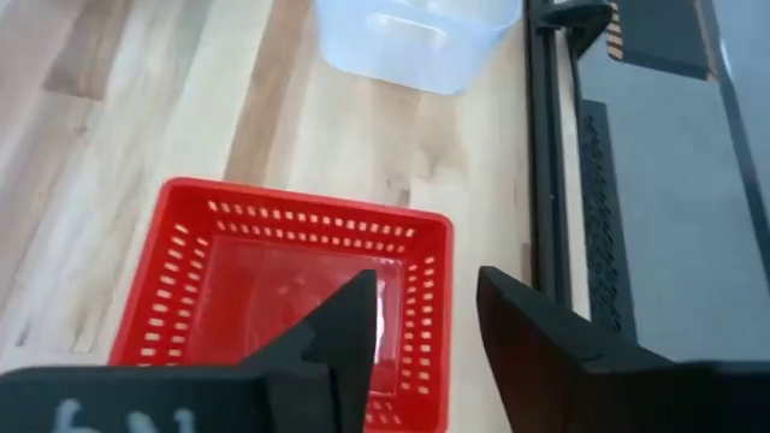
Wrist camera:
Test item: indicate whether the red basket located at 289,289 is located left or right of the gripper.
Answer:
I'm going with left.
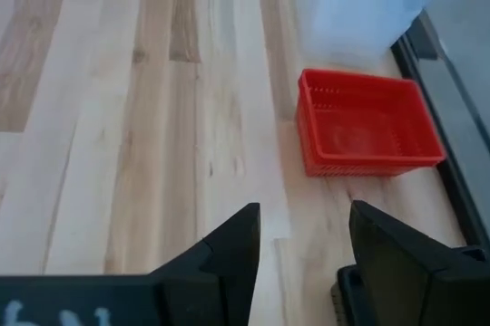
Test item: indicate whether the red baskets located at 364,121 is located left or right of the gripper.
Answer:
I'm going with right.
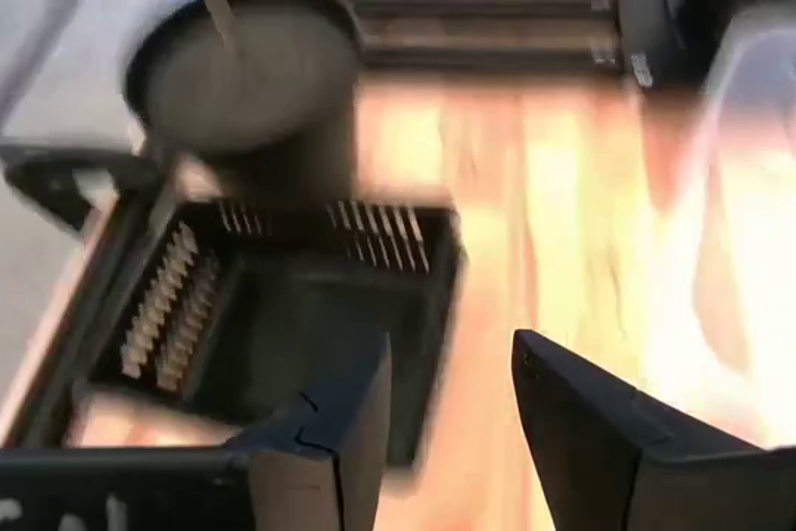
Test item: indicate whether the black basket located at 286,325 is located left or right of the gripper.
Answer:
I'm going with left.
